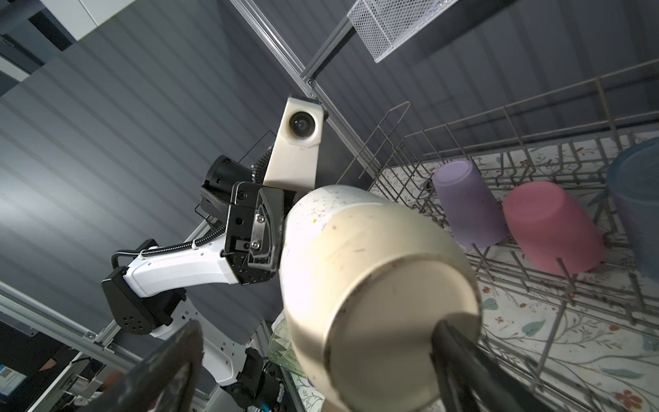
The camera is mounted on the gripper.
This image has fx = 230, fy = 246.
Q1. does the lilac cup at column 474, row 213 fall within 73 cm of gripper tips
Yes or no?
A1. yes

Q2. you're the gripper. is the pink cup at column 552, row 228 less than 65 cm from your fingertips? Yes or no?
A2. yes

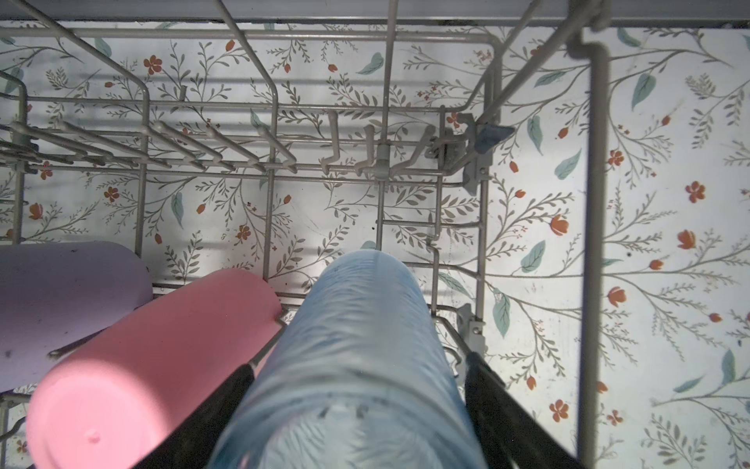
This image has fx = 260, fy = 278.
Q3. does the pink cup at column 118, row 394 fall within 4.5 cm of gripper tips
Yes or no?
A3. no

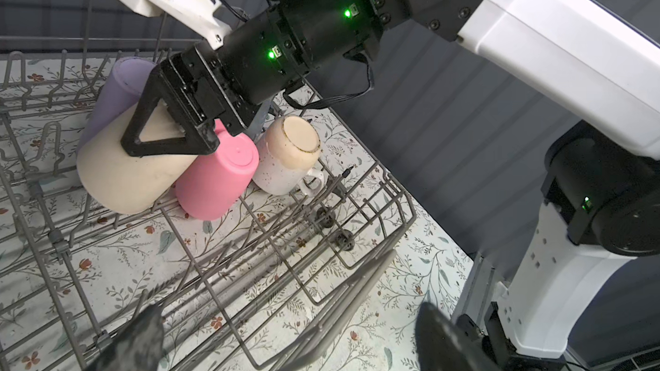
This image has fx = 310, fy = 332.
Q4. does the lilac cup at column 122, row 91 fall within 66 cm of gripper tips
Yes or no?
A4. yes

